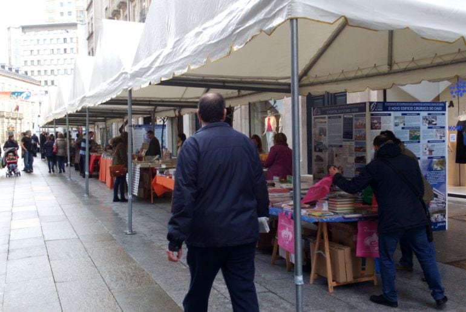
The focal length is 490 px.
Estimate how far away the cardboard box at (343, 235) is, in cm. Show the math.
Edges: (354, 222), (354, 253)
Real size ≈ 33.9 cm
Apparent size = 253 - 222 = 31 px
Distance = focal length * real size / apparent size = 490 * 33.9 / 31 = 535.8 cm
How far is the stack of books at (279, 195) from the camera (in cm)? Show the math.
Edges: (268, 195), (291, 195)
Real size ≈ 28.5 cm
Apparent size = 291 - 268 = 23 px
Distance = focal length * real size / apparent size = 490 * 28.5 / 23 = 607.2 cm
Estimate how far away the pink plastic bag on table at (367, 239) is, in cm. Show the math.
Edges: (367, 219), (366, 258)
Real size ≈ 39.2 cm
Apparent size = sqrt((367 - 366)^2 + (258 - 219)^2) = 39 px
Distance = focal length * real size / apparent size = 490 * 39.2 / 39 = 492.5 cm
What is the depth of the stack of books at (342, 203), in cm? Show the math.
Edges: (328, 203), (354, 203)
Real size ≈ 27.5 cm
Apparent size = 354 - 328 = 26 px
Distance = focal length * real size / apparent size = 490 * 27.5 / 26 = 518.3 cm
